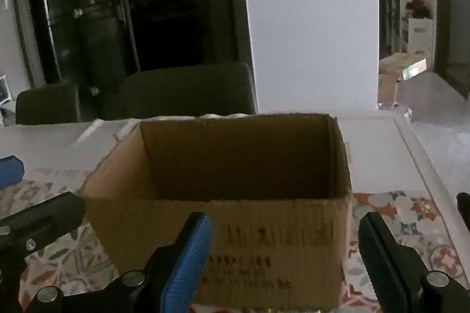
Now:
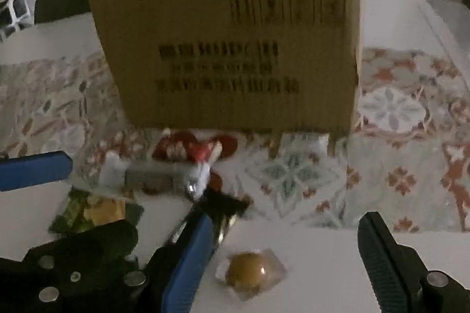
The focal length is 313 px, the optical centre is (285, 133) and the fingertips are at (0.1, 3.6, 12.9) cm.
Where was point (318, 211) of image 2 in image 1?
out of view
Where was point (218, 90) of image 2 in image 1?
[216, 284]
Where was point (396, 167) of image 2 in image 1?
out of view
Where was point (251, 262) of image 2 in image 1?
out of view
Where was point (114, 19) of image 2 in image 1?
[108, 221]
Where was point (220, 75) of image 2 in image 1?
[216, 275]
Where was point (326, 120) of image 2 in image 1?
[315, 302]
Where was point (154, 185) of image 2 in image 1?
out of view
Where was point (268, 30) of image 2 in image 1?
[260, 249]
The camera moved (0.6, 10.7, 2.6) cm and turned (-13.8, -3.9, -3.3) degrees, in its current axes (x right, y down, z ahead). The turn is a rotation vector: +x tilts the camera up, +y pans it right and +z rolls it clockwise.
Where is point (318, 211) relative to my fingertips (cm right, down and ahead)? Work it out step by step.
Match in image 1: out of view, so can't triangulate
Depth ≈ 22.4 cm
Right of the camera ≈ 2.5 cm
Down from the camera ≈ 5.7 cm
Offset = (right, down, depth) − fingertips = (2.5, 5.7, 22.4) − (0.1, 3.6, 12.9) = (2.4, 2.1, 9.5) cm
Would closing now pinch that exact spot? no
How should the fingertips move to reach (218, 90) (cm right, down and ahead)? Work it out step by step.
Match in image 1: (216, 284)
Lens distortion: too large to triangulate
Depth ≈ 26.2 cm
Right of the camera = (x − centre x) × depth ÷ focal length = (218 − 285) × 26.2 ÷ 313 = -5.6 cm
Down from the camera = (y − centre y) × depth ÷ focal length = (90 − 133) × 26.2 ÷ 313 = -3.6 cm
Offset = (right, down, depth) − fingertips = (-5.6, -3.6, 26.2) − (0.1, 3.6, 12.9) = (-5.7, -7.2, 13.3) cm
Would closing now pinch that exact spot? no
